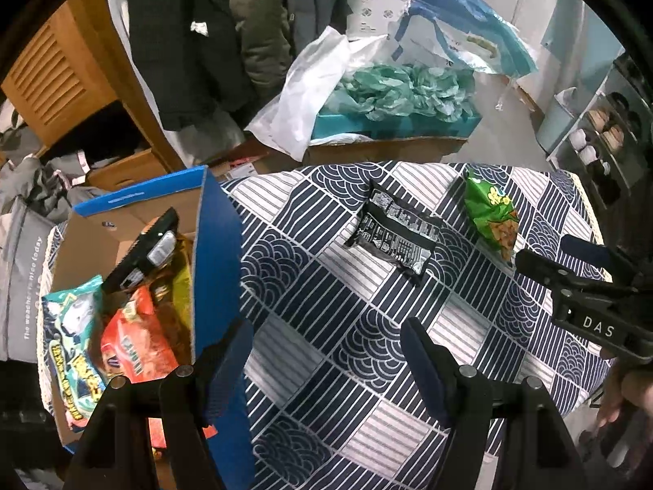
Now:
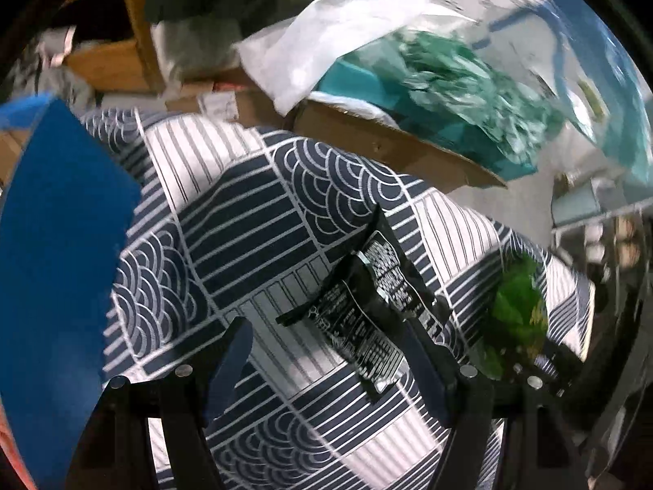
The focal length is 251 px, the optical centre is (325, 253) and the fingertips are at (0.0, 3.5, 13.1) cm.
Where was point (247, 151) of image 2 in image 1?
[297, 180]
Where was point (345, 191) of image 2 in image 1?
[353, 182]
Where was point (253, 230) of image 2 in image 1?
[316, 215]
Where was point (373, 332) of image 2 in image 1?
[396, 237]
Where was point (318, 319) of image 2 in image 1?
[363, 233]
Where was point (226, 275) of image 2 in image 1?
[312, 238]
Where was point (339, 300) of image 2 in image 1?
[369, 222]
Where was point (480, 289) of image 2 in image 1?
[458, 204]
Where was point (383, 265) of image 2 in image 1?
[385, 203]
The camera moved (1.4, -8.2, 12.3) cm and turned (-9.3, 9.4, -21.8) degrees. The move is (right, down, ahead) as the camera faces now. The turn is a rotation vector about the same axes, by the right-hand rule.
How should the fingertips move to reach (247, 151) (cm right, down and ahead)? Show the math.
Same point in image 1: (297, 180)
Lens distortion: too large to triangulate
Depth ≈ 14.2 cm
Right of the camera ≈ -4.8 cm
Down from the camera ≈ -6.4 cm
Offset = (right, down, depth) − fingertips = (-4.8, -6.4, 14.2) − (0.0, 3.5, 13.1) = (-4.8, -9.9, 1.1) cm
Is that point where the fingertips would close? no
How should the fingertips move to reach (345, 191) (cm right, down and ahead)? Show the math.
Same point in image 1: (353, 182)
Lens distortion: small
Without the rotation = (353, 182) rotated by (9.3, -9.4, 21.8) degrees = (346, 146)
Parallax in y = 146 − 191 = -45 px
Pixels from centre = 146 − 253 = -107 px
Depth = (focal length × move down − pixels from centre × move ahead) / parallax = (251 × (-8.2) − (-107) × 12.3) / (-45) = (-2058.2 − (-1316.1)) / (-45) = -742.1 / (-45) = 16.5 cm
Right of the camera = (x − centre x) × depth / focal length = (345 − 325) × 16.5 / 251 = 1.3 cm
Down from the camera = (y − centre y) × depth / focal length = (191 − 253) × 16.5 / 251 = -4.1 cm
Offset = (right, down, depth) − fingertips = (1.3, -4.1, 16.5) − (0.0, 3.5, 13.1) = (1.3, -7.6, 3.4) cm
Is that point where the fingertips would close? no
